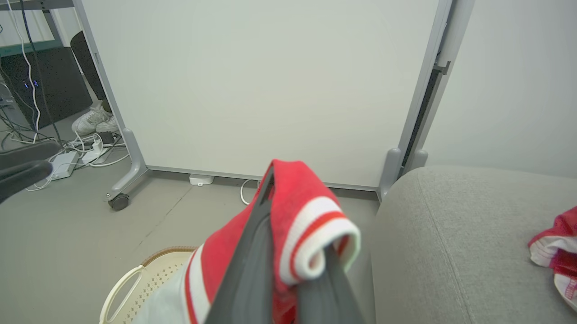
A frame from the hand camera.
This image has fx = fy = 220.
How far back from the lens is pixel (383, 62)? 0.560 m
How far back from the lens is the white shoe at (92, 120)? 1.348 m
How far back from the lens is the caster at (119, 201)? 0.769 m
How far back from the lens is pixel (371, 290)? 0.547 m
